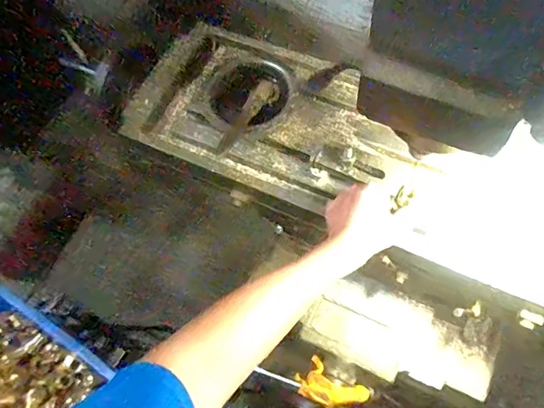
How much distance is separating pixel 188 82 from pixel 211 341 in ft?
1.638

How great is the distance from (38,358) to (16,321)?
0.219 feet

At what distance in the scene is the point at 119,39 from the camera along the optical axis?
0.666 m

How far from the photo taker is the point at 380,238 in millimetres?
514

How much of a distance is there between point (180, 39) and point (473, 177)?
0.498 metres

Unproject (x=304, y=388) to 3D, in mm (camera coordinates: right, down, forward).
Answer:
(44, 246, 620)

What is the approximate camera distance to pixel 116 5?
2.089 feet

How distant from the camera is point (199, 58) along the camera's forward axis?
76.5 centimetres

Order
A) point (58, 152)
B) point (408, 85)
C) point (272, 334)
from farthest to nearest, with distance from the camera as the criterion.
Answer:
1. point (58, 152)
2. point (272, 334)
3. point (408, 85)

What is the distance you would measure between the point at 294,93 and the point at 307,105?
0.99 inches

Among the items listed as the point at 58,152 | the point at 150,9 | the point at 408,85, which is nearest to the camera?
the point at 408,85

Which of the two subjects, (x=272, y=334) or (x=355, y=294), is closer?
(x=272, y=334)

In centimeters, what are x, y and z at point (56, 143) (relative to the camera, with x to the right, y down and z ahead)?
(-28.4, -8.0, 62.0)

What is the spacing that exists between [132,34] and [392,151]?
41.7cm

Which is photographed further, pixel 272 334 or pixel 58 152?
pixel 58 152

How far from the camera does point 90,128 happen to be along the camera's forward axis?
2.186 ft

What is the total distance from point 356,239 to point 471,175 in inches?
9.31

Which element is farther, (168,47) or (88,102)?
(168,47)

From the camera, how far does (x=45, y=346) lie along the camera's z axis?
28.07 inches

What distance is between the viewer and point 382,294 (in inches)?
28.67

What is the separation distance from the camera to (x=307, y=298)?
45.5cm

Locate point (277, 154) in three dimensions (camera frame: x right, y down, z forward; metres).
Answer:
(0.008, -0.069, 0.647)

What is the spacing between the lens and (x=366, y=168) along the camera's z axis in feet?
1.935
